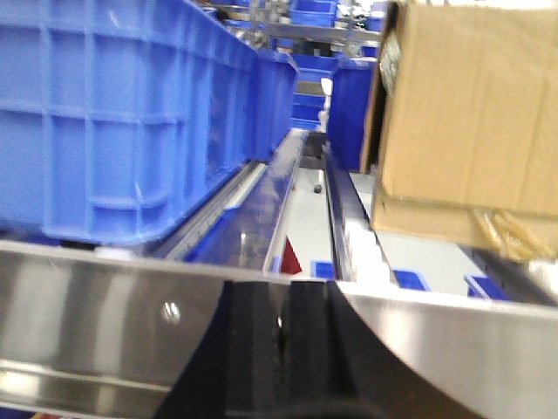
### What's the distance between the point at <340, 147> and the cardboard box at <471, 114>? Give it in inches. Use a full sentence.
The actual distance between the point at <340, 147> and the cardboard box at <471, 114> is close to 16.0 in.

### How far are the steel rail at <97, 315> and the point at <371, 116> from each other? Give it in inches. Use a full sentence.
Measured point to point, the steel rail at <97, 315> and the point at <371, 116> are 10.4 in apart.

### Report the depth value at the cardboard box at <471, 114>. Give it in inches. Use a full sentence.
From where the picture was taken, the cardboard box at <471, 114> is about 13.1 in away.

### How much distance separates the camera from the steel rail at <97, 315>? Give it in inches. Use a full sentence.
The range from the camera to the steel rail at <97, 315> is 8.5 in.

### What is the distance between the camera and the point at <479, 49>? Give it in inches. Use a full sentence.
The point at <479, 49> sits 12.8 in from the camera.

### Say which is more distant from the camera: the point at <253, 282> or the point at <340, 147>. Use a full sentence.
When the point at <253, 282> and the point at <340, 147> are compared by camera distance, the farther is the point at <340, 147>.

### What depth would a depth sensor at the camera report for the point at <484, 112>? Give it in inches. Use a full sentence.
In camera coordinates, the point at <484, 112> has a depth of 13.0 in.

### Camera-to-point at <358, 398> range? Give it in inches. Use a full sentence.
From the look of it, the point at <358, 398> is 2.7 in from the camera.

